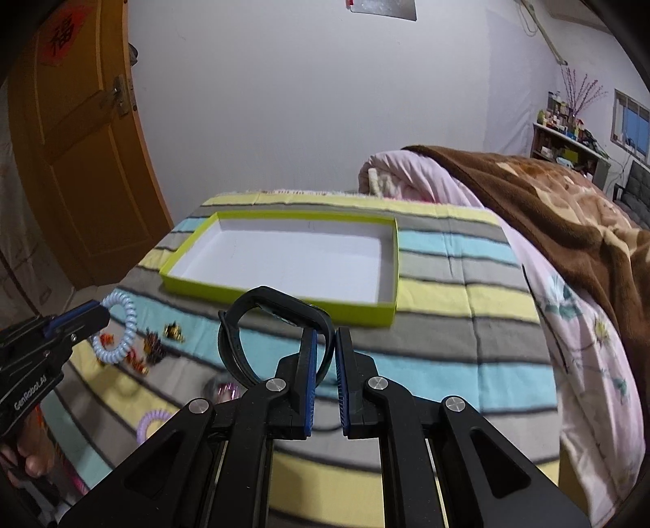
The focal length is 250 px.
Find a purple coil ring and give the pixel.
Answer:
[152, 422]

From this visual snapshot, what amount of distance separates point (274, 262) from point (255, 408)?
258 millimetres

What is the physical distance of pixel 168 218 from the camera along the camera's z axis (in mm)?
937

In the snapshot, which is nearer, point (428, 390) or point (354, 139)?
point (428, 390)

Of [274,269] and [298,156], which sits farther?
[298,156]

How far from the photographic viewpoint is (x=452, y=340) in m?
0.208

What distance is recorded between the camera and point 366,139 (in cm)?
123.1

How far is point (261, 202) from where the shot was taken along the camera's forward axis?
0.452 metres

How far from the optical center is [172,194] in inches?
46.38

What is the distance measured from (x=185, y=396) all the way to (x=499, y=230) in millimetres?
482

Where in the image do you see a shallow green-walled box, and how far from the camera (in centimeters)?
(183, 280), 25.2 centimeters

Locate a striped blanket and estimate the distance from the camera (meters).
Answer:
(447,284), 0.262 meters

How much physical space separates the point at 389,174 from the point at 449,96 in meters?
1.098

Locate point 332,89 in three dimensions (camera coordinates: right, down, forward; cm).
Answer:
(4.9, -92.9, 102.0)

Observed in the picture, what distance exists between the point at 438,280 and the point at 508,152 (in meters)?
2.020

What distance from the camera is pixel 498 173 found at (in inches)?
20.57

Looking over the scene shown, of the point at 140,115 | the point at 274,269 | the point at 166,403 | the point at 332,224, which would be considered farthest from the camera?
the point at 140,115

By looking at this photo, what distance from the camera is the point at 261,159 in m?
1.192

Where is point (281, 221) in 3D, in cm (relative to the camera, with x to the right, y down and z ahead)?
(-6.1, -7.5, 35.5)

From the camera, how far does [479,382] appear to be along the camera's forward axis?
0.172m
